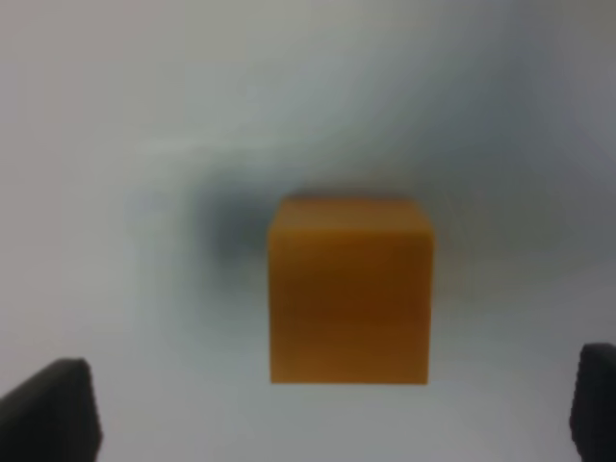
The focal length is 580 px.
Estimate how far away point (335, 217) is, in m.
0.149
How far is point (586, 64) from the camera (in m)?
0.157
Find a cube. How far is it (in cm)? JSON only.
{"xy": [349, 288], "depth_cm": 13.7}
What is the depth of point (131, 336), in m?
0.181
